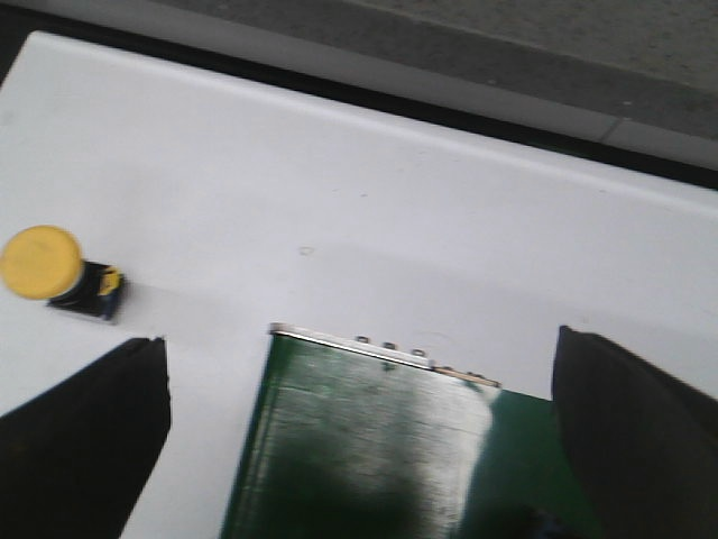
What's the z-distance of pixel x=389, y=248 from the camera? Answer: 14.0 inches
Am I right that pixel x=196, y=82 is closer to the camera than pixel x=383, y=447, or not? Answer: no
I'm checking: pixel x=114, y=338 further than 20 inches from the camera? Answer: no
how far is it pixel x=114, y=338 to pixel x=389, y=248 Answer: 6.9 inches
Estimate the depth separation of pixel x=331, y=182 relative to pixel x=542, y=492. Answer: 4.9 inches
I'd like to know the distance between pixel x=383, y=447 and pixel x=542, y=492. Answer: 2.9 inches
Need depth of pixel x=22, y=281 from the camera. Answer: 10.4 inches
